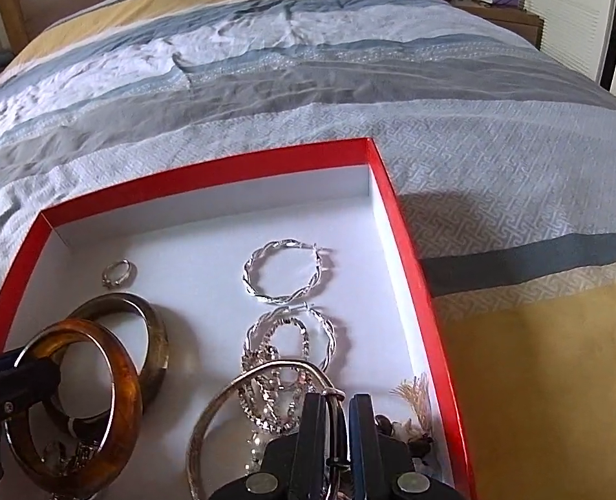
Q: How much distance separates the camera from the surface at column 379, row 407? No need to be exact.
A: 14 centimeters
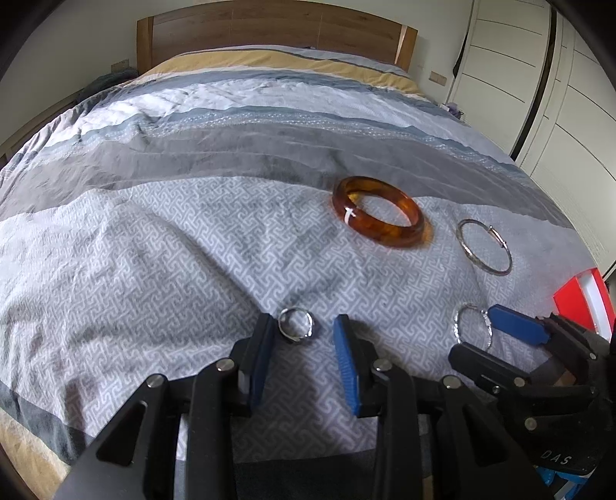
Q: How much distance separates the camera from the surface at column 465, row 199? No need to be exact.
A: 21 centimeters
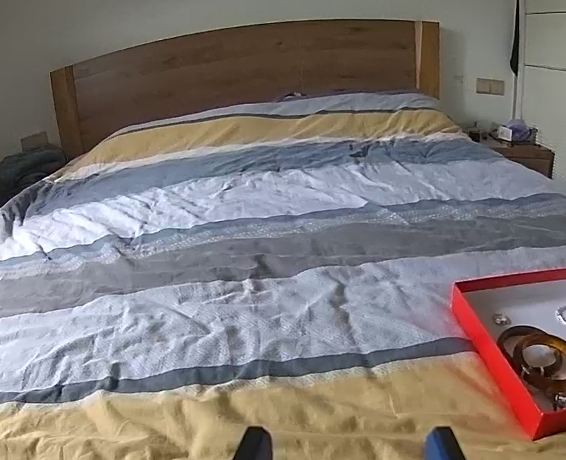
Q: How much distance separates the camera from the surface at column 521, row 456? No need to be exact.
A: 26 centimeters
